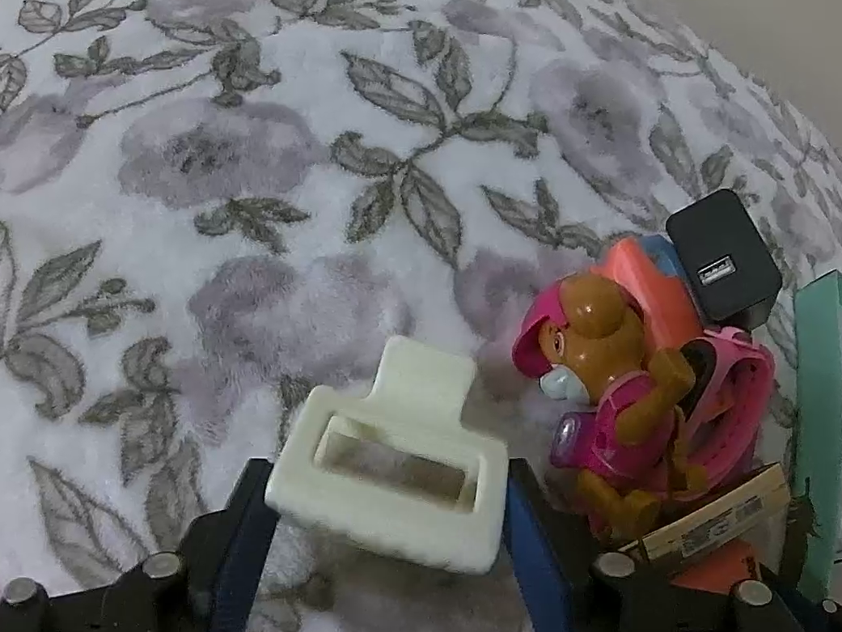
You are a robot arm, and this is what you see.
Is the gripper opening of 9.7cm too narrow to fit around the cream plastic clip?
No.
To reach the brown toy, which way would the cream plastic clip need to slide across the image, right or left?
Right.
